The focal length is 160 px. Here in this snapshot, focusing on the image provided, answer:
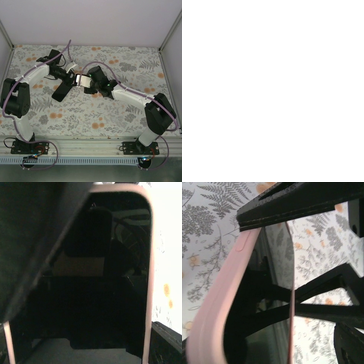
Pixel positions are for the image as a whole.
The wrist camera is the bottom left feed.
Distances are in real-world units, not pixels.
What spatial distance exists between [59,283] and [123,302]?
0.032 m

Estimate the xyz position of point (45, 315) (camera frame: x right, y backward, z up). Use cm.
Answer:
(-2.2, -7.8, -2.1)

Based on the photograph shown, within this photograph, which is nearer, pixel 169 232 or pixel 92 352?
pixel 92 352

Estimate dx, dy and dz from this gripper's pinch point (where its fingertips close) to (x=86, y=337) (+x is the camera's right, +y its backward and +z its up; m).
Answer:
(0.004, 0.012, 0.002)

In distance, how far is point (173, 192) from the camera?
0.433 metres

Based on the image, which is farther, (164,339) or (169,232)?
(169,232)

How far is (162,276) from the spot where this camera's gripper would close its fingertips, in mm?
395

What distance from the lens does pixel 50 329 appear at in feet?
0.262

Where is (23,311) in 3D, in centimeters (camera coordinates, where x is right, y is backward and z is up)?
(-3.3, -7.7, -1.9)

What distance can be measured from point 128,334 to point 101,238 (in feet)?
0.163

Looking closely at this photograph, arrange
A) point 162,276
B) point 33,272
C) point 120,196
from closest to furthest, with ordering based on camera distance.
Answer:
point 33,272
point 120,196
point 162,276

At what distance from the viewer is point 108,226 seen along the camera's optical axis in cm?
7.1

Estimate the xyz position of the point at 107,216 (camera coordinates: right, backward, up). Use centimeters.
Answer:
(0.7, -7.0, 2.4)

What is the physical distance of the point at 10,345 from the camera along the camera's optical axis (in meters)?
0.080

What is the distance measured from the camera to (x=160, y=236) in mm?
463

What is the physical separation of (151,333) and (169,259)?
1.407 ft

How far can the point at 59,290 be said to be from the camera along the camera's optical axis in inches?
2.98

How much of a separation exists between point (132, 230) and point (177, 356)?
5.7 centimetres

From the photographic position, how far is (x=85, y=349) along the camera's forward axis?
8.4 cm

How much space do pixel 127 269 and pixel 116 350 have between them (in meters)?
0.043

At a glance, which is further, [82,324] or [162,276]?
[162,276]

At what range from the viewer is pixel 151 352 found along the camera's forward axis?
0.090 meters

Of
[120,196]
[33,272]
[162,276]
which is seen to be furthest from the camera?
[162,276]

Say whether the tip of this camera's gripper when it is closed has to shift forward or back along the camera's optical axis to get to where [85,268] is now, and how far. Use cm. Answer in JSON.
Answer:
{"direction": "back", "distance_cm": 2.0}

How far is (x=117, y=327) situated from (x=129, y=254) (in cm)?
3.6

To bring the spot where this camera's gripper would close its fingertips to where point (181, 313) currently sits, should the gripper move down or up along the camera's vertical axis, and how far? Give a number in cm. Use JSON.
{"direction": "down", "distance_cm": 7.7}

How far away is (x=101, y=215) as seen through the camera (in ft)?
0.229
